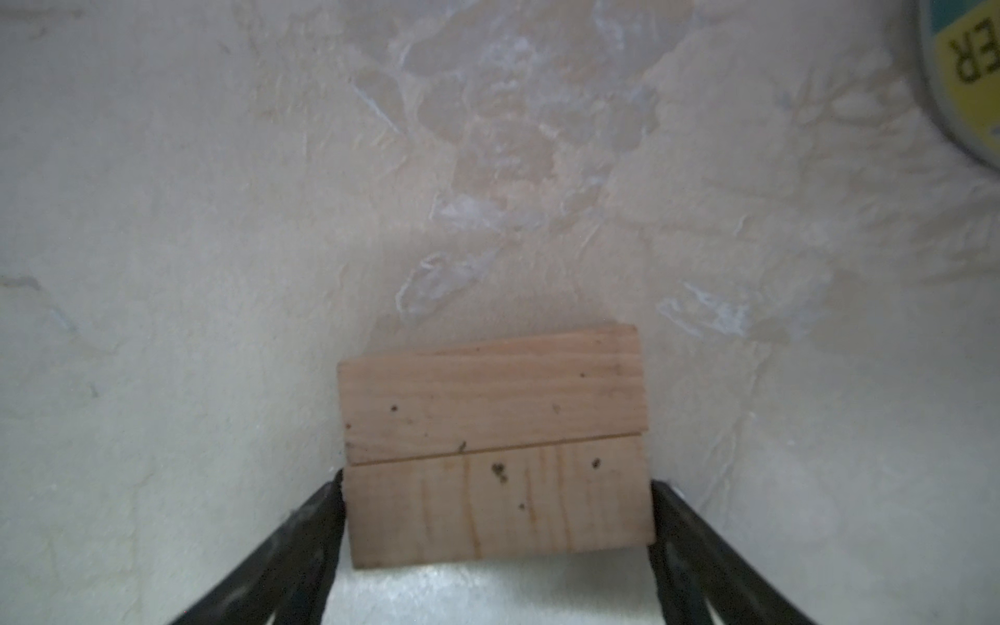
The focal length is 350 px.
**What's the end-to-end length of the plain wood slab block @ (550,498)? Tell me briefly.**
The estimated length of the plain wood slab block @ (550,498) is 7.4 centimetres.

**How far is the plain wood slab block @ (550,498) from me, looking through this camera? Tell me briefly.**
The plain wood slab block @ (550,498) has a depth from the camera of 8.5 centimetres.

